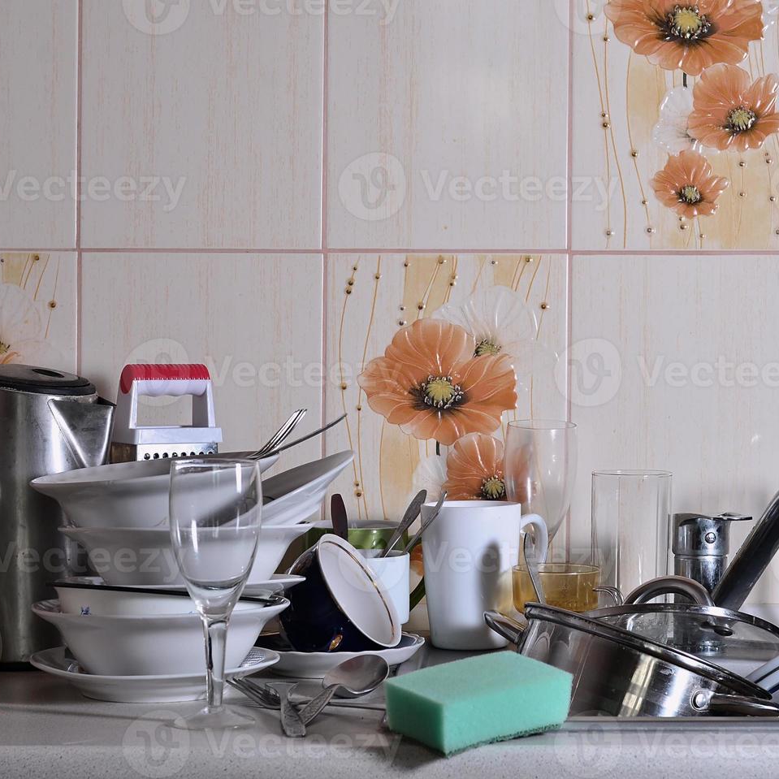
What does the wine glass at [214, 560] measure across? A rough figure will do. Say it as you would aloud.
Five centimetres
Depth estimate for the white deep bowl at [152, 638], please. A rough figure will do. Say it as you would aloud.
One hundred three centimetres
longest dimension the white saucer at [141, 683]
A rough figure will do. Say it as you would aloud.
Eighteen centimetres
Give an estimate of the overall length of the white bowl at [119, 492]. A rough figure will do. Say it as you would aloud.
Eighteen centimetres
